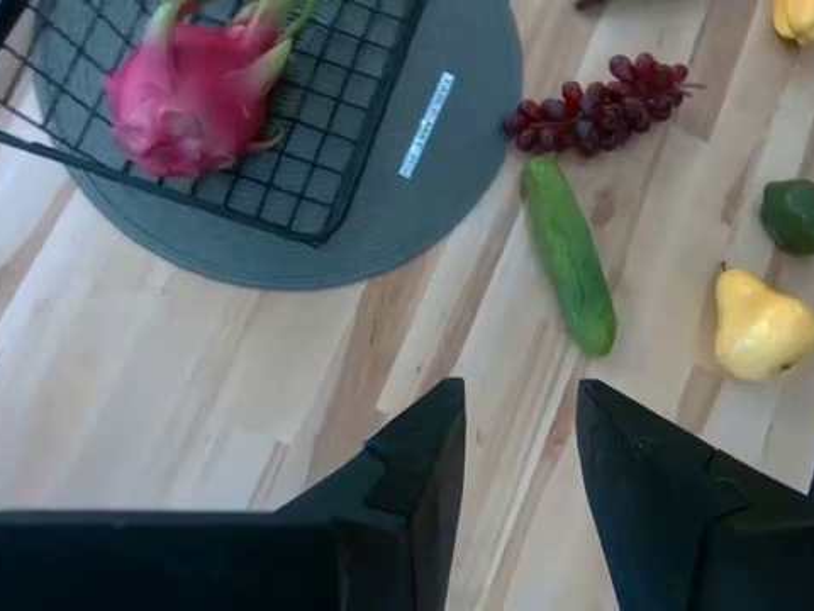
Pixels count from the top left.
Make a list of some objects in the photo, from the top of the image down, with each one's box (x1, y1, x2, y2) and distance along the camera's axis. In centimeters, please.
pink dragon fruit: [107, 0, 315, 178], 33.5 cm
gray round placemat: [70, 0, 522, 290], 42.9 cm
red grape bunch: [504, 53, 692, 156], 44.1 cm
green cucumber: [522, 156, 617, 356], 41.3 cm

